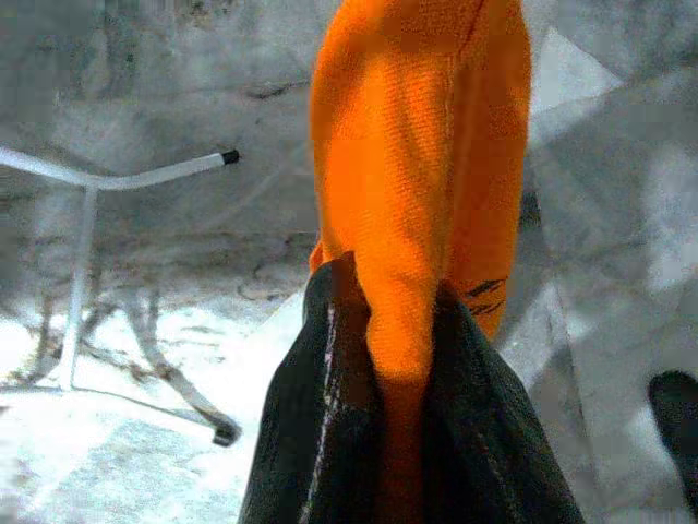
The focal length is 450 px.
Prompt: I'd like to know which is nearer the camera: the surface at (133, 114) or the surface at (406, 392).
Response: The surface at (406, 392)

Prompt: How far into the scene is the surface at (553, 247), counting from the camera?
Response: About 68.5 centimeters

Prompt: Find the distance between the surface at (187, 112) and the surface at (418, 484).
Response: About 93.8 centimeters

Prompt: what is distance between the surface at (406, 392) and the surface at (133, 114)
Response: About 100.3 centimeters

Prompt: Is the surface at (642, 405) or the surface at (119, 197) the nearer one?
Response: The surface at (642, 405)

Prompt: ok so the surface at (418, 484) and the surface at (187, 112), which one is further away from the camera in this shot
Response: The surface at (187, 112)

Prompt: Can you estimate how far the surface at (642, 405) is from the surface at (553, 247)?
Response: About 25.3 centimeters

